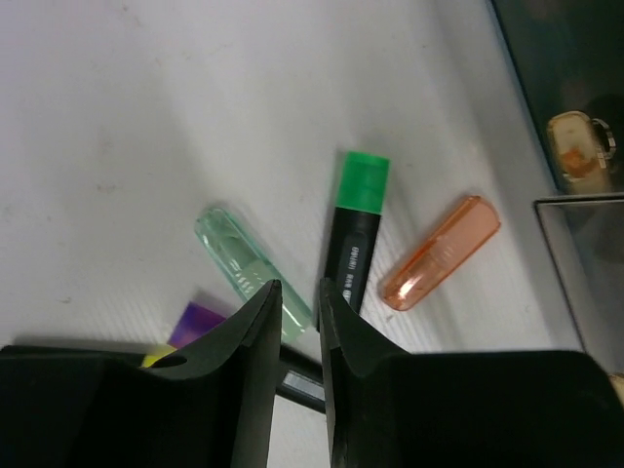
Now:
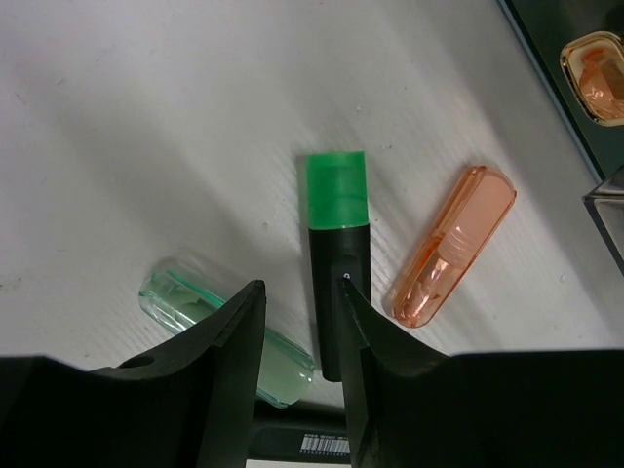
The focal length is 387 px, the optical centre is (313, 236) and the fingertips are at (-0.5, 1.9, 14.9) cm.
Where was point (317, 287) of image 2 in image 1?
[330, 252]
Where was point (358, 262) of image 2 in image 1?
[366, 241]
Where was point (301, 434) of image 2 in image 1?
[287, 369]
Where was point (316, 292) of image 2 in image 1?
[329, 255]
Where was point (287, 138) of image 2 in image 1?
[335, 138]
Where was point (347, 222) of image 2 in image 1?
[365, 208]
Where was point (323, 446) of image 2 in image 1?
[302, 385]
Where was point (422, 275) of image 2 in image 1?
[413, 268]
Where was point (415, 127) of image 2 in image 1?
[433, 155]
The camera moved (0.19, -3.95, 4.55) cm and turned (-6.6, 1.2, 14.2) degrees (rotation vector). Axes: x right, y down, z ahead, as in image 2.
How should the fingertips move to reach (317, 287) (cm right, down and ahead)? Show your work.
In image 1: (330, 252)
Lens distortion: small
Without the rotation = (330, 252) rotated by (6.6, -1.2, -14.2) degrees = (320, 204)
Disparity in y = 204 - 287 = -83 px
Pixels from centre = 204 - 236 = -32 px
Depth = (focal length * move down - pixels from centre * move ahead) / disparity = (387 * (-3.95) - (-32) * 4.55) / (-83) = (-1528.65 - (-145.6)) / (-83) = -1383.05 / (-83) = 16.7 cm
Right of the camera = (x - centre x) * depth / focal length = (317 - 313) * 16.7 / 387 = 0.2 cm
Down from the camera = (y - centre y) * depth / focal length = (287 - 236) * 16.7 / 387 = 2.2 cm
Offset = (right, down, depth) - fingertips = (0.2, 2.2, 16.7) - (-0.5, 1.9, 14.9) = (0.7, 0.3, 1.8) cm
Between the fingers? maybe
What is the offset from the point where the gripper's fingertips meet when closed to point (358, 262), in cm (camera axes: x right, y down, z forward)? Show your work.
In image 1: (366, 241)
Lens distortion: small
Without the rotation = (366, 241) rotated by (6.6, -1.2, -14.2) degrees = (352, 185)
Disparity in y = 185 - 262 = -77 px
Pixels from centre = 185 - 236 = -51 px
Depth = (focal length * move down - pixels from centre * move ahead) / disparity = (387 * (-3.95) - (-51) * 4.55) / (-77) = (-1528.65 - (-232.05)) / (-77) = -1296.6 / (-77) = 16.8 cm
Right of the camera = (x - centre x) * depth / focal length = (358 - 313) * 16.8 / 387 = 2.0 cm
Down from the camera = (y - centre y) * depth / focal length = (262 - 236) * 16.8 / 387 = 1.1 cm
Offset = (right, down, depth) - fingertips = (2.0, 1.1, 16.8) - (-0.5, 1.9, 14.9) = (2.5, -0.8, 1.9) cm
Between the fingers? no
